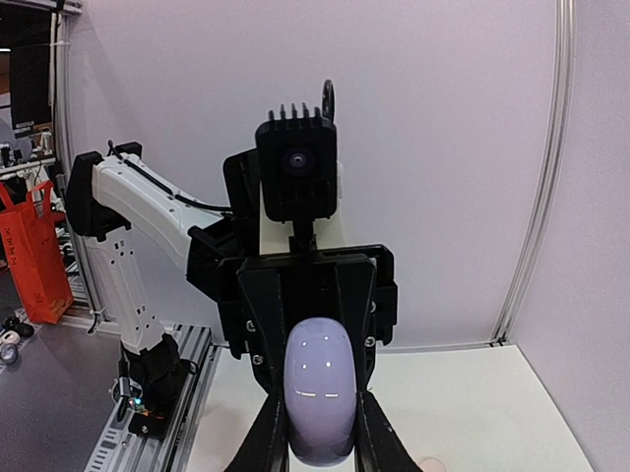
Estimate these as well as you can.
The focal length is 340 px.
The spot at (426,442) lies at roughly 47.8 cm from the camera.
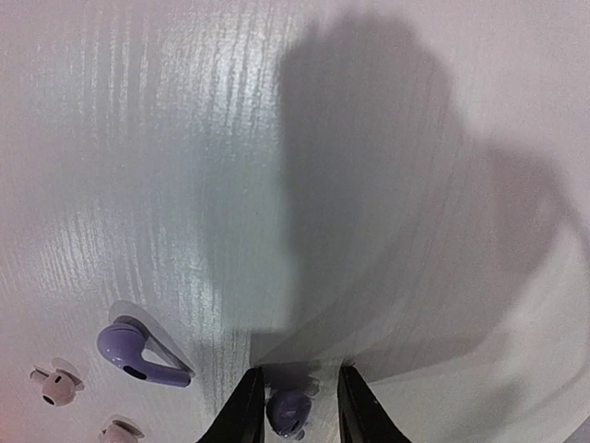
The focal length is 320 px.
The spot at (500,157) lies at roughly 6.7 cm from the camera.
